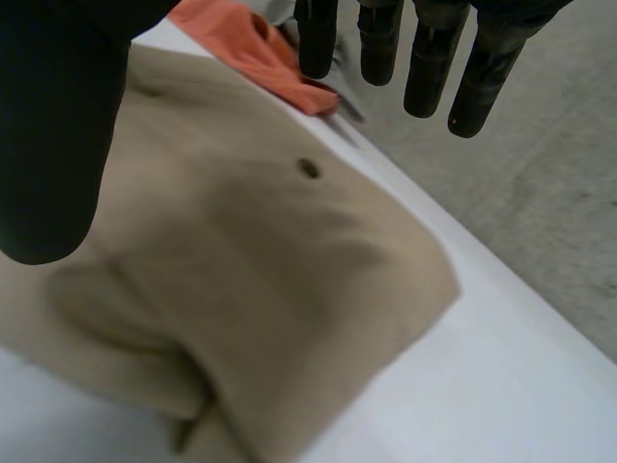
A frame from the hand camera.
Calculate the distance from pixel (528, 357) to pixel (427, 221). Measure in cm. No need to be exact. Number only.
23
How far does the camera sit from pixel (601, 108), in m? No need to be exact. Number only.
0.58
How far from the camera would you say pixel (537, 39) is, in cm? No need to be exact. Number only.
63
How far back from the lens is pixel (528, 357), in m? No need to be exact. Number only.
0.37
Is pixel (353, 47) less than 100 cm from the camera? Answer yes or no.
yes
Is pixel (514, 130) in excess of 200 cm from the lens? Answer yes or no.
no
